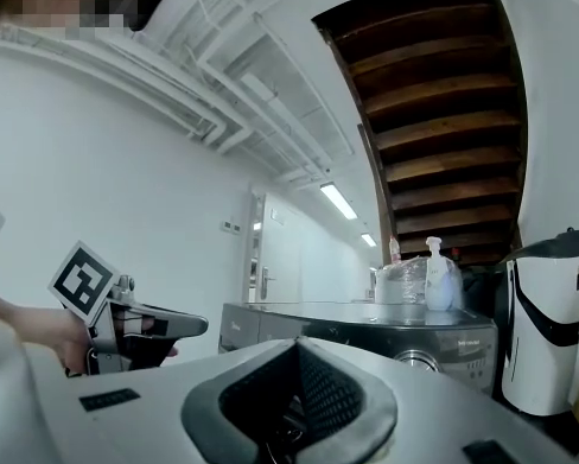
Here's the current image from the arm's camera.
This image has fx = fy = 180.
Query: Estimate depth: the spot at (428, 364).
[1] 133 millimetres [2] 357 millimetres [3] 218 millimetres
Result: [1] 133 millimetres
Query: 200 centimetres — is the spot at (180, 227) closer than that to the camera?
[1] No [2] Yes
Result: [2] Yes
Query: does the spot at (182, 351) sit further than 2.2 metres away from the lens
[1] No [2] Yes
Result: [1] No
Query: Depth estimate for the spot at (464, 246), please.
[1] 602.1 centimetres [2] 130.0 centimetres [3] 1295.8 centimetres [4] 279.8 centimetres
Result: [2] 130.0 centimetres
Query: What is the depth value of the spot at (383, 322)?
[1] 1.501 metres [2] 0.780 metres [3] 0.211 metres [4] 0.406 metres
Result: [3] 0.211 metres
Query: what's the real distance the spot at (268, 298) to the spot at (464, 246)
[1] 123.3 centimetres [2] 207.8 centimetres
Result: [2] 207.8 centimetres
